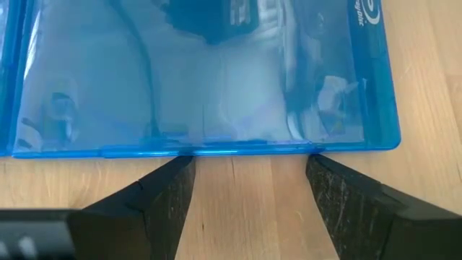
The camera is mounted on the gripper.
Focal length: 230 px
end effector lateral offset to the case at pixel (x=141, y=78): 5 cm left
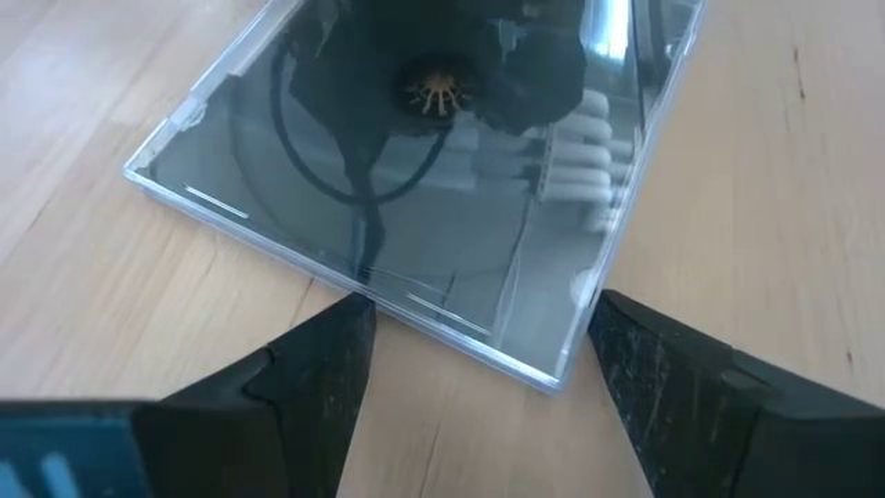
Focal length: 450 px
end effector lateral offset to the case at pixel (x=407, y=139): 2 cm left
